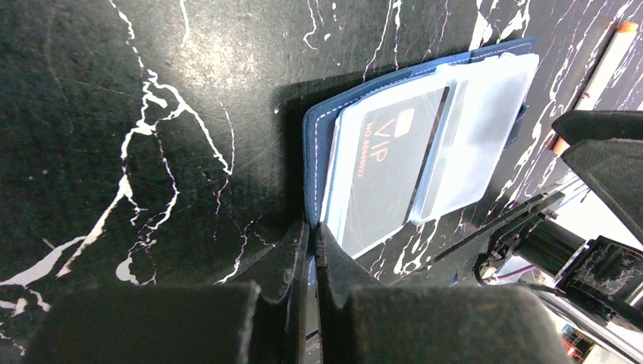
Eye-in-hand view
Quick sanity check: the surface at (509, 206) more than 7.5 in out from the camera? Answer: Yes
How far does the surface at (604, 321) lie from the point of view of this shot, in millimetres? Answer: 349 mm
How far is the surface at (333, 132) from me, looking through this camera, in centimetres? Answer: 12 cm
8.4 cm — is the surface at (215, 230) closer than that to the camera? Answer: No
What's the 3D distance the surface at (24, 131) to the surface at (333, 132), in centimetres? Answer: 8 cm
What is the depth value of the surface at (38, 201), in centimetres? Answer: 8 cm
